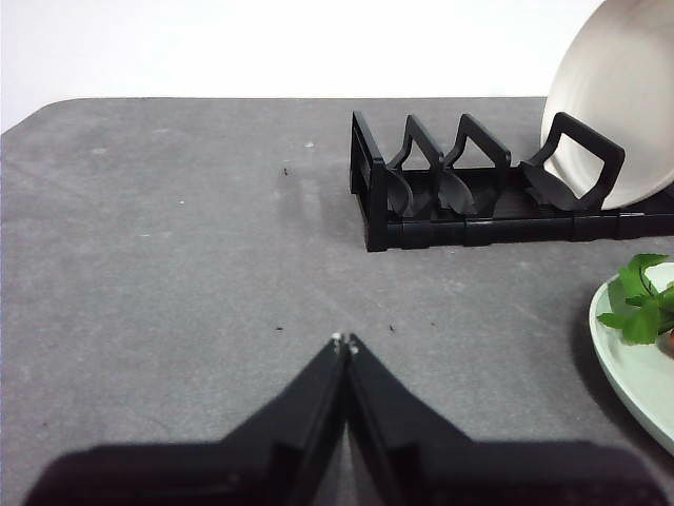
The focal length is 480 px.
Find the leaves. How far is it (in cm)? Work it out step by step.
Pixel: (640, 307)
Edges: (635, 256), (635, 345)
Apparent size = 345 - 256 = 89 px
Actual size ~ 5.5 cm
Depth = focal length * actual size / apparent size = 480 * 5.5 / 89 = 29.7 cm
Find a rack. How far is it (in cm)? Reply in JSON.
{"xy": [442, 200], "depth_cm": 41.4}
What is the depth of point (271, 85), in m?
0.720
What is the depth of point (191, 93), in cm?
71.3
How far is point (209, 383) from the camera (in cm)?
27.1
